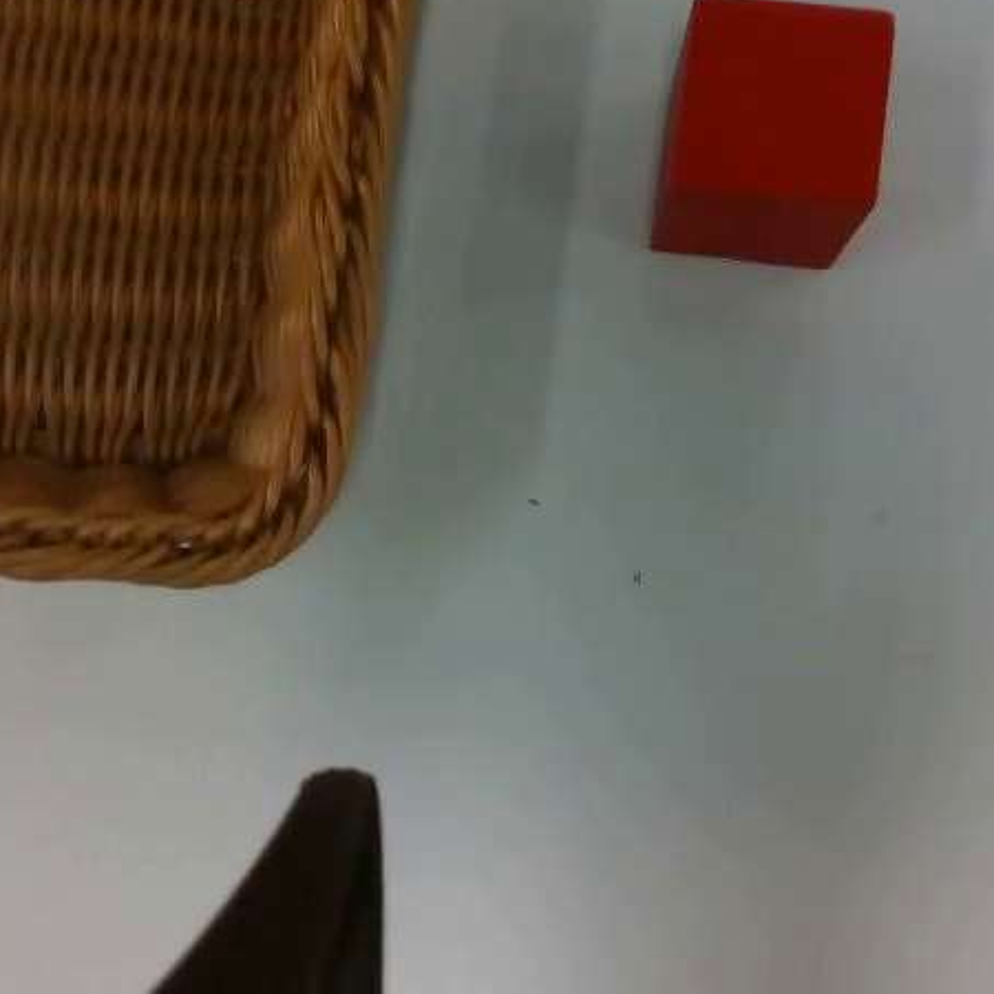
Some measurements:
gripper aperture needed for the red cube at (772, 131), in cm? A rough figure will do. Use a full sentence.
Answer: A gripper closing on the red cube at (772, 131) needs an opening of about 5 cm.
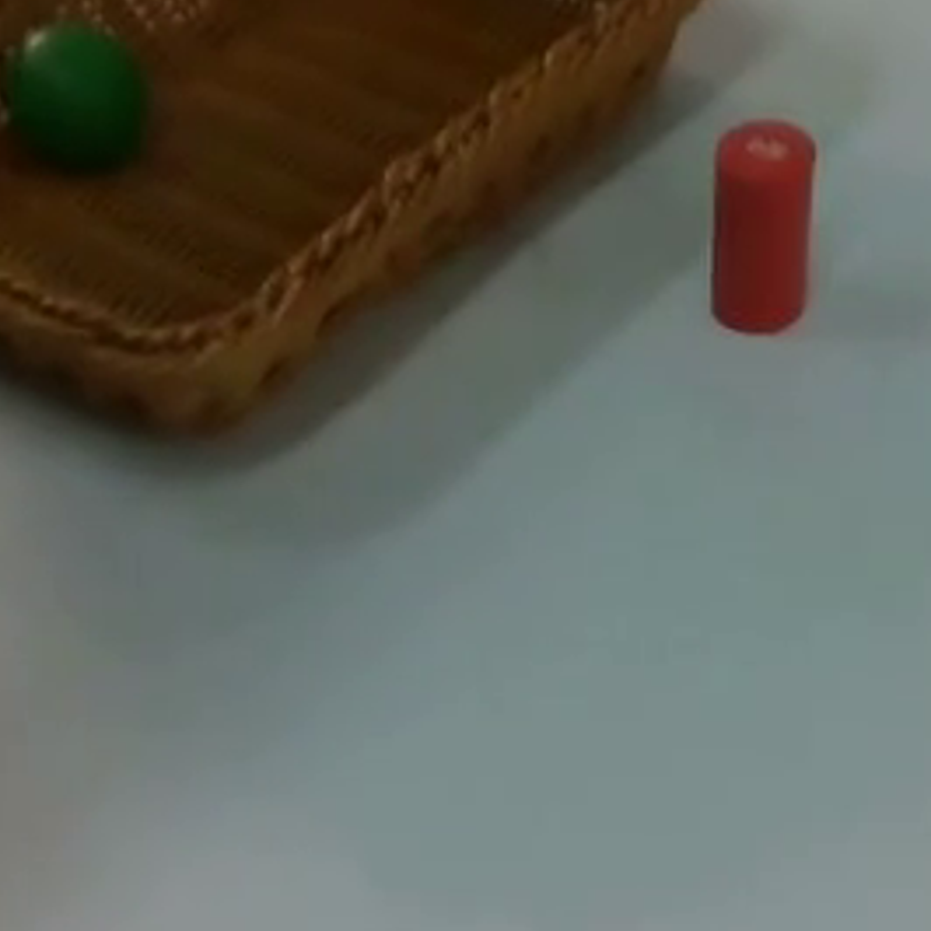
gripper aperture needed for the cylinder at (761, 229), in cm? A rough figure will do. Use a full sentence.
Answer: A gripper closing on the cylinder at (761, 229) needs an opening of about 3 cm.
